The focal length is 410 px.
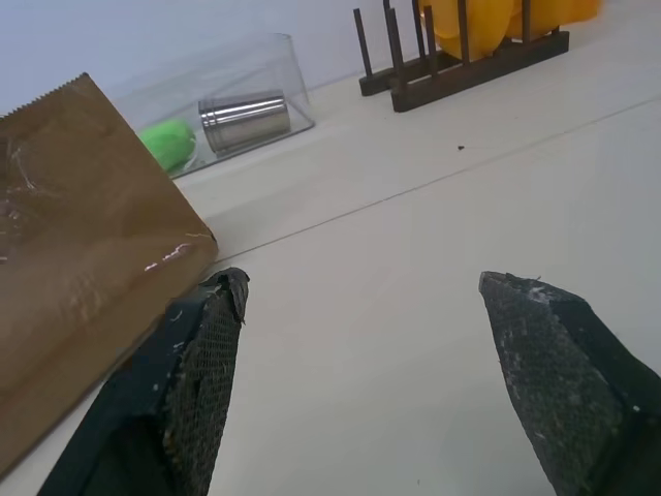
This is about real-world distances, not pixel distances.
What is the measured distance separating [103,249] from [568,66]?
0.444 meters

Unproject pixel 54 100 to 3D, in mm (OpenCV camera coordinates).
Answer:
(-140, -77, 205)

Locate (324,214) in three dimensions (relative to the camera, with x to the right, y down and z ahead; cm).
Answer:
(-0.4, -2.6, 29.0)

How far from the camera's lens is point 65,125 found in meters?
0.210

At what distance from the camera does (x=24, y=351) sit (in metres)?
0.192

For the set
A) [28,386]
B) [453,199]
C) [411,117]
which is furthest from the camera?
[411,117]

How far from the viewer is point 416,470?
11.0cm

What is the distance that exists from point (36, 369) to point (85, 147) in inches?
4.53

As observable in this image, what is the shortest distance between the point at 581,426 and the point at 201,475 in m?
0.063

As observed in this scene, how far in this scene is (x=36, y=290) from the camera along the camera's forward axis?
7.91 inches

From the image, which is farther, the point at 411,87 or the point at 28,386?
the point at 411,87

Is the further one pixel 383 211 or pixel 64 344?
pixel 383 211

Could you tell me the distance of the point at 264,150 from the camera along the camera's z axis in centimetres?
44.3

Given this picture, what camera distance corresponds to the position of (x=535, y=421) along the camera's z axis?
0.250ft

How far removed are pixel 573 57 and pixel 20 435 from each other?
21.27 inches

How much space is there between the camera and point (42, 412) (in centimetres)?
19.5

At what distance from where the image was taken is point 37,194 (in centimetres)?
20.5

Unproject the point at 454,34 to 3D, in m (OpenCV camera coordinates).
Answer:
(0.135, -0.235, 0.437)

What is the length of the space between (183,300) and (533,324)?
68 mm

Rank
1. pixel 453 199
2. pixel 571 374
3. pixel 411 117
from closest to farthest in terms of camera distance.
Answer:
pixel 571 374 < pixel 453 199 < pixel 411 117

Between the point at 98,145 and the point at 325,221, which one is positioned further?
the point at 325,221

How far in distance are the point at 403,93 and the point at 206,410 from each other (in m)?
0.402

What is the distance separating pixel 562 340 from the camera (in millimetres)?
68
